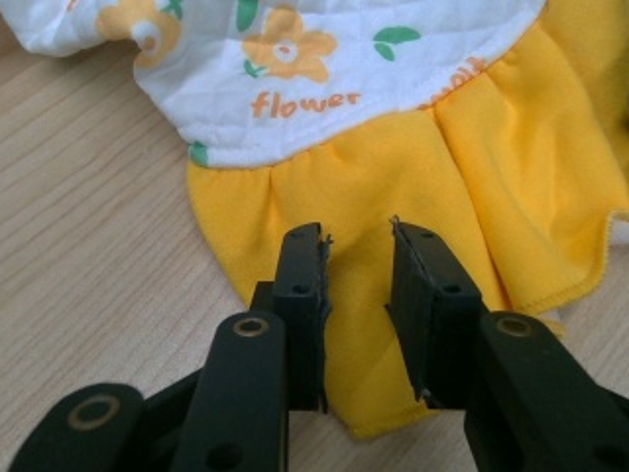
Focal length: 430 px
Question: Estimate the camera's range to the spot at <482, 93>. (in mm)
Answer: ~115 mm

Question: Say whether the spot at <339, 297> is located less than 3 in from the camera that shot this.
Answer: no

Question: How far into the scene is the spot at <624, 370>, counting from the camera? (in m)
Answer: ~0.107 m

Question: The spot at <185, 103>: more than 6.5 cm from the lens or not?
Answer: yes

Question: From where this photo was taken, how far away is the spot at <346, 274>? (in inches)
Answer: ~3.8 in

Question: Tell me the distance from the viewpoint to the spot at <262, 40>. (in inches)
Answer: ~4.7 in

